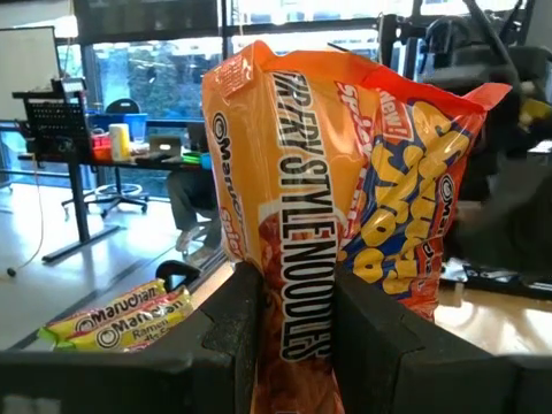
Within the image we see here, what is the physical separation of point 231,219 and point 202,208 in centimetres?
258.7

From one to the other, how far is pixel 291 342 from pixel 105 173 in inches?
174.05

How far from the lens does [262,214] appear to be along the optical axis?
0.087 m

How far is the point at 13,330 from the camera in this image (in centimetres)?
186.6

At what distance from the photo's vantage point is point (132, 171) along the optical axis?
3960 millimetres

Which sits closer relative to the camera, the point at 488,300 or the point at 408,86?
the point at 408,86

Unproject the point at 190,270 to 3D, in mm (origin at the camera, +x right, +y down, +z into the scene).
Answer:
(-146, 108, 621)

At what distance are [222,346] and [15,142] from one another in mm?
4973

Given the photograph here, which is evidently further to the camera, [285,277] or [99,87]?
[99,87]

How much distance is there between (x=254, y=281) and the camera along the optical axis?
0.090 meters

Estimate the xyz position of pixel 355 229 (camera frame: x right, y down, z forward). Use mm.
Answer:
(22, 6, 104)

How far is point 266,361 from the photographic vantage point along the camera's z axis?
9.1 cm

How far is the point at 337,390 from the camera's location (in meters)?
0.093

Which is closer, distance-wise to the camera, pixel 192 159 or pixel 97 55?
pixel 192 159

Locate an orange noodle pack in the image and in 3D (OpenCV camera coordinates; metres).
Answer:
(274, 207), at (-0.001, 0.000, 0.086)

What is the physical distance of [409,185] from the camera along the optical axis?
11.3 cm

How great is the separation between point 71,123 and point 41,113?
0.727 ft

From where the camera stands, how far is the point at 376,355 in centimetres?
6.6
